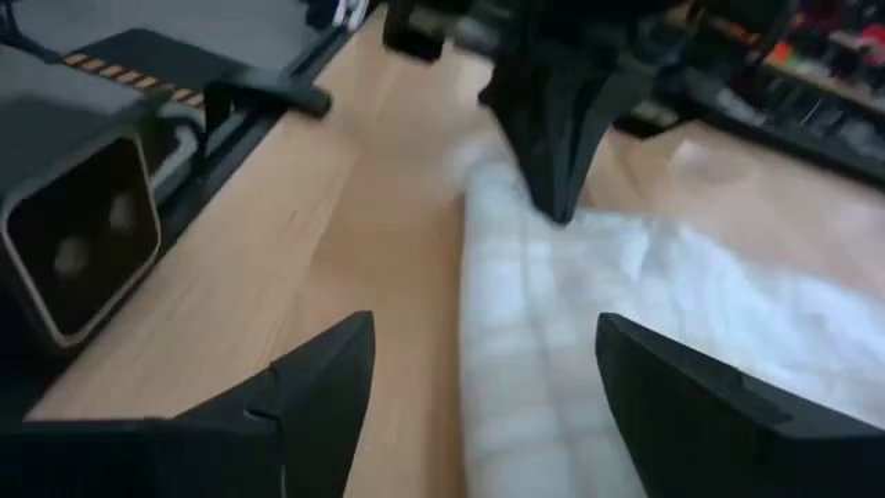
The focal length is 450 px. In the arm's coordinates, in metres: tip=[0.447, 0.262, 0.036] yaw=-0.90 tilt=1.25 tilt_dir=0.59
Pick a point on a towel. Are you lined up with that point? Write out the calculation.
Towel: at (574, 298)
Spot straight below the gripper: (440, 419)
Offset right in the picture: about 0.051 m
Offset up in the picture: about 0.055 m
Picture right, in the arm's axes = (cos(yaw), sin(yaw)) = (cos(-0.90), sin(-0.90)) = (0.622, -0.783)
Picture up, in the arm's axes = (-sin(yaw), cos(yaw)) = (0.783, 0.622)
Move = offset right * picture right + offset up * picture up = 0.051 * (0.622, -0.783) + 0.055 * (0.783, 0.622) = (0.075, -0.006) m
Target = tip + move = (0.447, 0.262) + (0.075, -0.006) = (0.522, 0.256) m
Length of the move = sqrt(0.075^2 + (-0.006)^2) = 0.075 m
Lined up (within 0.02 m)? 0.075 >= 0.02, so no
